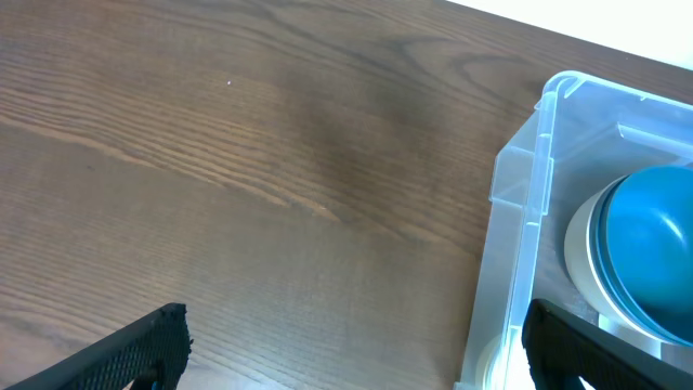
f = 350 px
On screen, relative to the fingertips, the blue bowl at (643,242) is higher.
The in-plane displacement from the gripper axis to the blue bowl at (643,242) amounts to 322 mm right and 140 mm down.
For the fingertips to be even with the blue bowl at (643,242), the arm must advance 249 mm.
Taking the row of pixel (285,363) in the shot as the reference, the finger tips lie above it.
